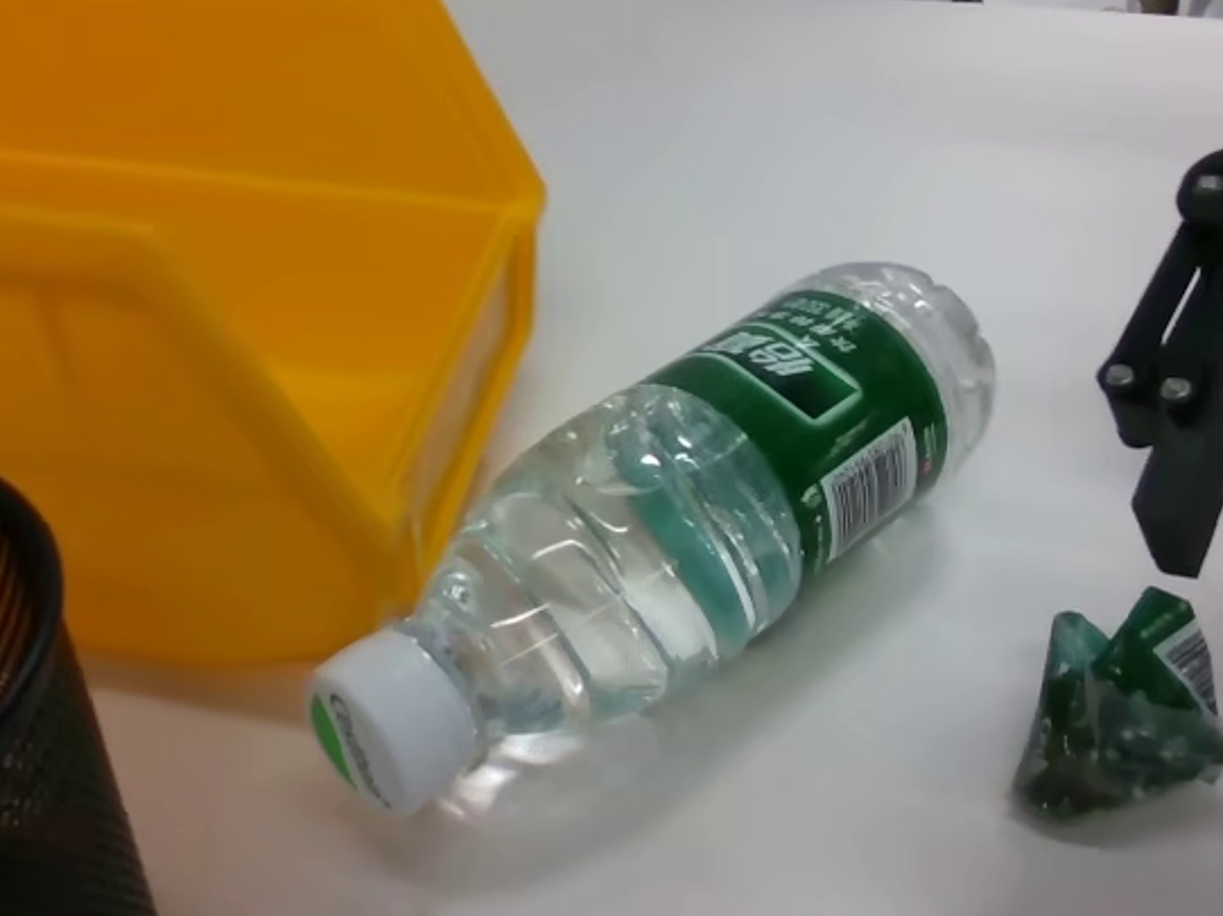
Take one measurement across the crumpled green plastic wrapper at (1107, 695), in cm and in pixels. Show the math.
Actual size ≈ 3.6 cm
Endpoints: (1081, 616), (1143, 798)
Size in pixels = √((1143 - 1081)² + (798 - 616)²) = 192 px
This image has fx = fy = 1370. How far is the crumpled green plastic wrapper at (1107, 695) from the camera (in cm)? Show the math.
Depth = focal length × actual size / size in pixels = 1370 × 3.6 / 192 = 25.7 cm
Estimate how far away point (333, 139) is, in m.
0.347
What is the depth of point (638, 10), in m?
0.603
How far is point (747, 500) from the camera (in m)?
0.275
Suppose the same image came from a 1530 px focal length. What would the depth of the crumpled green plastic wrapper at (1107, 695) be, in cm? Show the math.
Depth = focal length × actual size / size in pixels = 1530 × 3.6 / 192 = 28.7 cm
